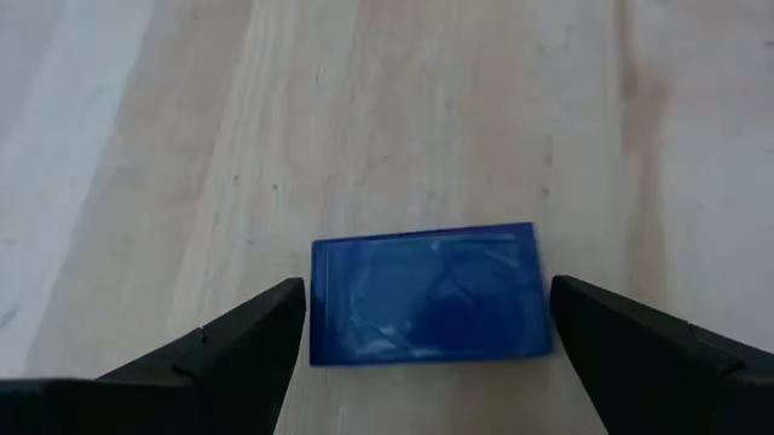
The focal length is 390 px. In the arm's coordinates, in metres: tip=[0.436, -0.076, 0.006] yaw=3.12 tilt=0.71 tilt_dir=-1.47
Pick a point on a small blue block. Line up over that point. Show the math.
Small blue block: pixel (428, 296)
Spot straight below the gripper: (426, 290)
Offset right in the image ≈ 0.000 m
Offset up in the image ≈ -0.003 m
Image right, in the arm's axes = (cos(yaw), sin(yaw)) = (cos(3.12), sin(3.12)) = (-1.000, 0.022)
Image up, in the arm's axes = (-sin(yaw), cos(yaw)) = (-0.022, -1.000)
Move = offset right × image right + offset up × image up = 0.000 × (-1.000, 0.022) + (-0.003) × (-0.022, -1.000) = (0.000, 0.003) m
New position = tip + move = (0.436, -0.076) + (0.000, 0.003) = (0.436, -0.073) m
Distance to move = √(0.000² + 0.003²) = 0.003 m
Lined up to begin with (within 0.02 m)? 0.003 < 0.02, so yes
